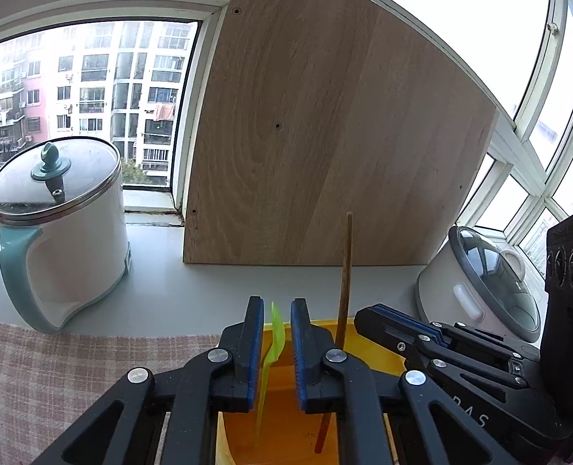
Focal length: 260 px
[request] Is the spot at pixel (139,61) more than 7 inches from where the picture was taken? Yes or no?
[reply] yes
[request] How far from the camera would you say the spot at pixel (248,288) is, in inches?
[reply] around 13.8 inches
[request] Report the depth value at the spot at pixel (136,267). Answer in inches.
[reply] around 12.1 inches
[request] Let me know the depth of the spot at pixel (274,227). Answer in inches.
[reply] around 14.1 inches
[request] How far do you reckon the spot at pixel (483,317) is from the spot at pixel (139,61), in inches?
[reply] around 23.6 inches
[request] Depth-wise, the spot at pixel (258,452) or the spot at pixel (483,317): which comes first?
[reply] the spot at pixel (258,452)
